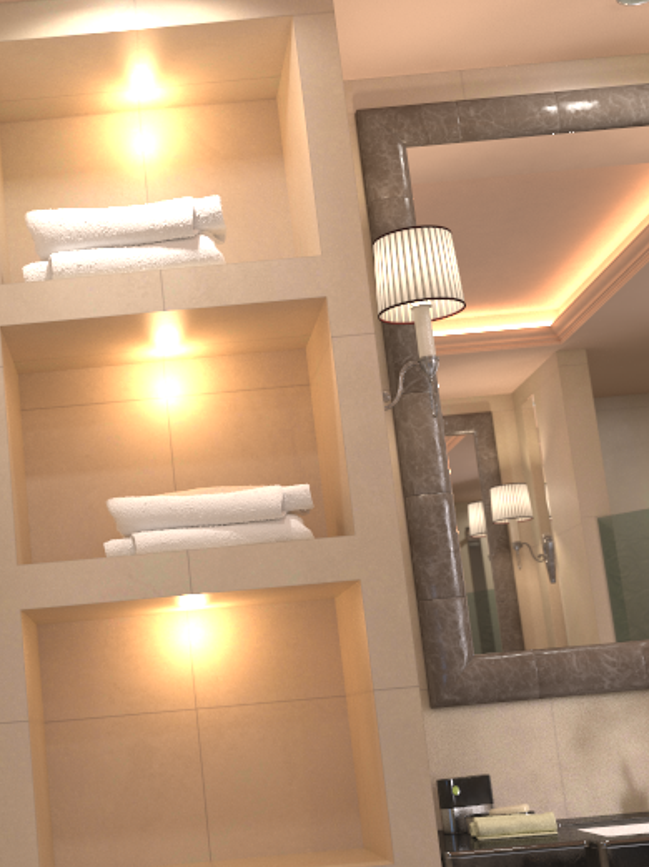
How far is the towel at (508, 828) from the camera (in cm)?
272.5
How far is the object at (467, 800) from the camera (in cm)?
292.1
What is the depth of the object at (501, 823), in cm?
282.6
